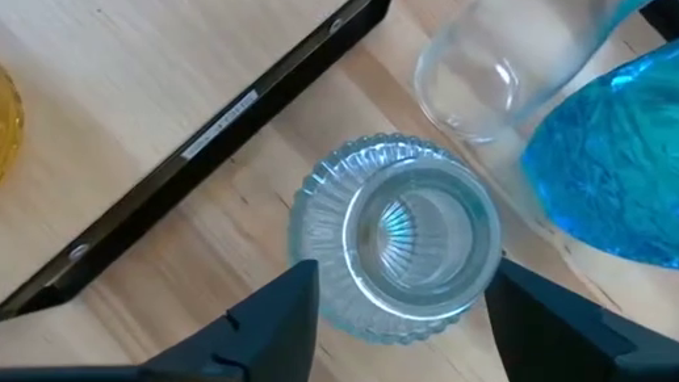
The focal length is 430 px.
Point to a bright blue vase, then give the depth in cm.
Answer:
(650, 164), 12.1 cm

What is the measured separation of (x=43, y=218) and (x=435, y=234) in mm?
137

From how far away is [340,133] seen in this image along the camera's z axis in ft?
0.683

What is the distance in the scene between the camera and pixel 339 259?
10.3 cm

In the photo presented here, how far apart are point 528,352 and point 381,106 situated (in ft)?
0.493

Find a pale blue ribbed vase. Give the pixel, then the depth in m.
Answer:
(395, 235), 0.104 m

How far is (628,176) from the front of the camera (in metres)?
0.128

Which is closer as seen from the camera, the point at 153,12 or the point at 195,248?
the point at 153,12

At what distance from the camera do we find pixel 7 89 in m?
0.150

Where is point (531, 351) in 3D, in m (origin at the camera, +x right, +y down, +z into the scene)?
(0.037, 0.031, 0.078)

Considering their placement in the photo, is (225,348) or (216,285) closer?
(225,348)

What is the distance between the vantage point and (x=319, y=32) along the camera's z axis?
17.1cm

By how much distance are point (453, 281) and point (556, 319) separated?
0.030 m

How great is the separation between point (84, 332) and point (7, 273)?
5.6 centimetres

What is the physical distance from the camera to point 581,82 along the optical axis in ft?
0.694

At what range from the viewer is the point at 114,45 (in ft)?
0.533

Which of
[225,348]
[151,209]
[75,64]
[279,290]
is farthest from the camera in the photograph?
[151,209]

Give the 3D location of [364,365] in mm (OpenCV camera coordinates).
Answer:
(12, 82, 198)

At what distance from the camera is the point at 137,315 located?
0.646 ft

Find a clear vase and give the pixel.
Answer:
(478, 59)
